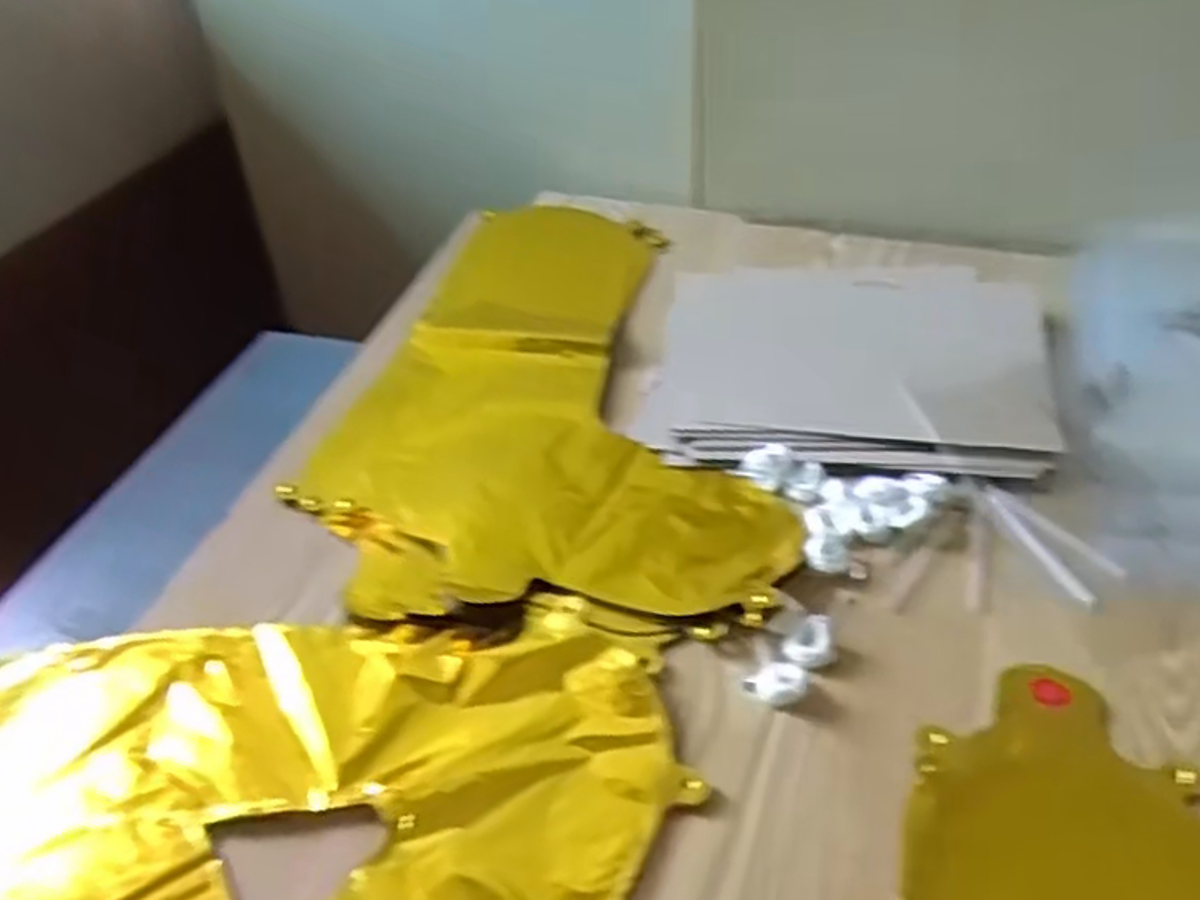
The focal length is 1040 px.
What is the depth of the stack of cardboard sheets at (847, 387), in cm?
62.3
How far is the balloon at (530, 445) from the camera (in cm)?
64.2
